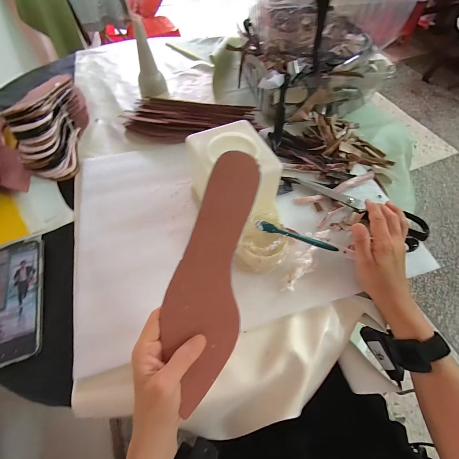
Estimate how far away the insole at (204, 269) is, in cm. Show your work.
Edge pixels: (222, 154), (187, 418)
Actual size parallel to the image plane ≈ 27.9 cm
Size in the image = sqrt((222 - 187)^2 + (418 - 154)^2) = 266 px
Focal length ≈ 240 px
Depth = focal length * actual size / size in the image = 240 * 27.9 / 266 = 25.2 cm
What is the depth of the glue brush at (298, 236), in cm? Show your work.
Edge pixels: (257, 224), (338, 251)
Actual size parallel to the image plane ≈ 12.0 cm
Size in the image = sqrt((338 - 257)^2 + (251 - 224)^2) = 85 px
Depth = focal length * actual size / size in the image = 240 * 12.0 / 85 = 33.9 cm
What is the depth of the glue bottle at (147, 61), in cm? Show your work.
Edge pixels: (135, 14), (156, 97)
Actual size parallel to the image plane ≈ 19.8 cm
Size in the image = sqrt((156 - 135)^2 + (97 - 14)^2) = 86 px
Depth = focal length * actual size / size in the image = 240 * 19.8 / 86 = 55.3 cm
